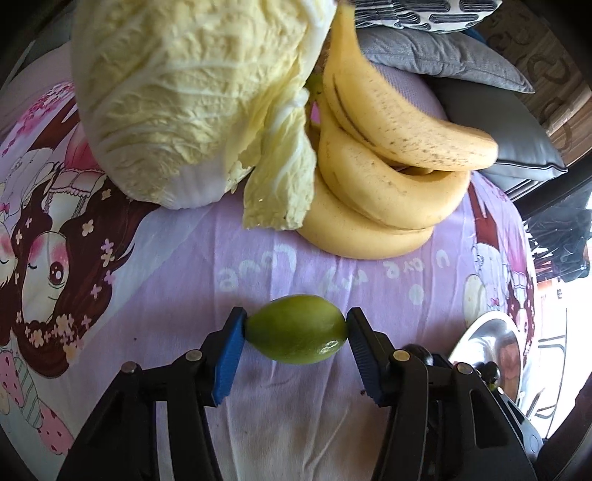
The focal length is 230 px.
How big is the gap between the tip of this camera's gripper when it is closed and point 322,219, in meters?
0.059

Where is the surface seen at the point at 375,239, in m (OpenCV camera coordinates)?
(0.057, -0.011, 0.153)

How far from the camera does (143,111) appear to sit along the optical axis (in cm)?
4.4

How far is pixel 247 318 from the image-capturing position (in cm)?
11.3

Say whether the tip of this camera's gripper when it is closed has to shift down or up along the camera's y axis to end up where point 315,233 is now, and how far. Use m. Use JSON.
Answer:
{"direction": "up", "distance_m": 0.048}

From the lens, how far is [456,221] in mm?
219

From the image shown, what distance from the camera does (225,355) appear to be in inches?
3.02

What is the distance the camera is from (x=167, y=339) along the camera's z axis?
0.118 metres

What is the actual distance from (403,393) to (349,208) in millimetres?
113

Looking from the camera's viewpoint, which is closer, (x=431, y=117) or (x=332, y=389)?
(x=431, y=117)

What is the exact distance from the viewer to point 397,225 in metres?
0.134

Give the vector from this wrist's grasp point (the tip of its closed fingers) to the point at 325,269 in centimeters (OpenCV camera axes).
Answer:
(2.2, -2.4, 3.0)

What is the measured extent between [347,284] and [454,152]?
121mm

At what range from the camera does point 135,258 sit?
0.413ft

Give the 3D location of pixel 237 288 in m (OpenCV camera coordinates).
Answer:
(-0.036, 0.022, 0.138)

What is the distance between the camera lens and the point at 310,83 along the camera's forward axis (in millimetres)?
99

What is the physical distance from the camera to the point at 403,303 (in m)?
0.167

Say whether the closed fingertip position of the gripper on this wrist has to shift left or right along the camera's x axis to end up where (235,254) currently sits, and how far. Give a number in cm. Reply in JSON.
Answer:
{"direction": "left", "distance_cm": 3.8}

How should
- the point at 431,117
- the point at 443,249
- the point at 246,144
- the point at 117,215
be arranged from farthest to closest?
the point at 443,249, the point at 117,215, the point at 431,117, the point at 246,144

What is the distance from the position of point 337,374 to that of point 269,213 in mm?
121

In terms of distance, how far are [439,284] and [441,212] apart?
0.079 meters

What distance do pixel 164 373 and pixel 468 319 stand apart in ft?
0.844

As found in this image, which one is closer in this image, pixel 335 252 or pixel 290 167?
pixel 290 167

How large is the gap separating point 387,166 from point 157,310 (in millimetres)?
168

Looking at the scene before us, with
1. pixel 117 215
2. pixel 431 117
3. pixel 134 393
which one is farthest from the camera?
pixel 117 215

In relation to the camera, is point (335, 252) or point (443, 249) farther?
point (443, 249)

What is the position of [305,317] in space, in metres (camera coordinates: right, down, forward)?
(0.005, 0.030, 0.105)
